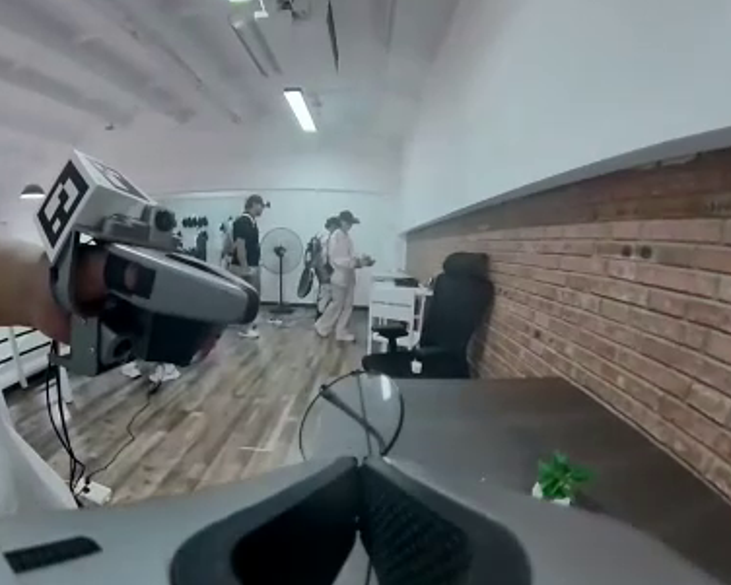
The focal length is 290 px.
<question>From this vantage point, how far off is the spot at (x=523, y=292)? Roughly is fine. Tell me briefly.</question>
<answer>Looks like 4 feet.</answer>
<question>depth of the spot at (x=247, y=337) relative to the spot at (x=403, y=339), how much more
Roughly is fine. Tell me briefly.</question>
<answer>Around 5 feet, I think.</answer>
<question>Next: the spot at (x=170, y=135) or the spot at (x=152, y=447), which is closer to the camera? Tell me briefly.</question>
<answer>Going with the spot at (x=152, y=447).</answer>
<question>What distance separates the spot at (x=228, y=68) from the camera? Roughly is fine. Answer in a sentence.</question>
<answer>It's roughly 11 feet from the lens.</answer>
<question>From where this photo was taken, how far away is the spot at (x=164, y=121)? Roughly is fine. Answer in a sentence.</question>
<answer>The camera is 16 feet from the spot at (x=164, y=121).</answer>
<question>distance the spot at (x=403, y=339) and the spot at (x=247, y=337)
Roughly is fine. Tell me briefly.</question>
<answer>Roughly 8 feet.</answer>
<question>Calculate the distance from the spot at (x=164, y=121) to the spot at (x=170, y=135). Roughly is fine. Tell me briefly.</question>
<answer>Just about 1 foot.</answer>
